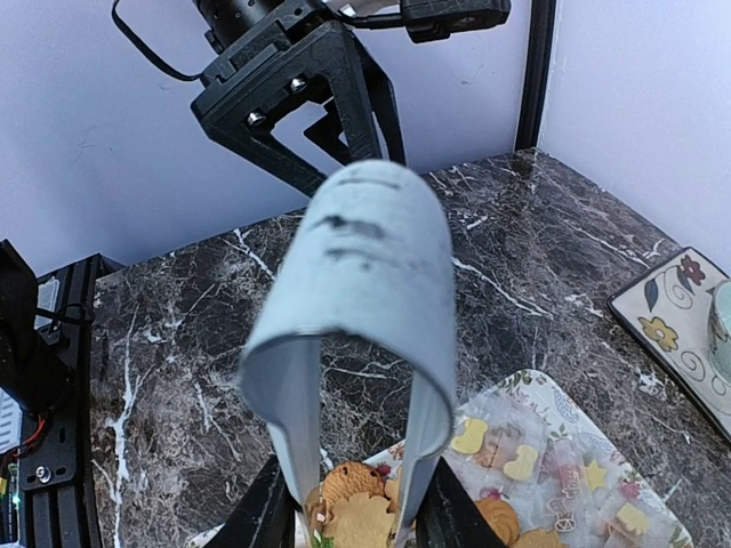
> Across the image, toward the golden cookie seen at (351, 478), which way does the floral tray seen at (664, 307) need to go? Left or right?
left
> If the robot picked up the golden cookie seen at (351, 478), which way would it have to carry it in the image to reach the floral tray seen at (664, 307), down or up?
up
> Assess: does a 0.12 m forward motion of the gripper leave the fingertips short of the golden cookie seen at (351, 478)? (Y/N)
N
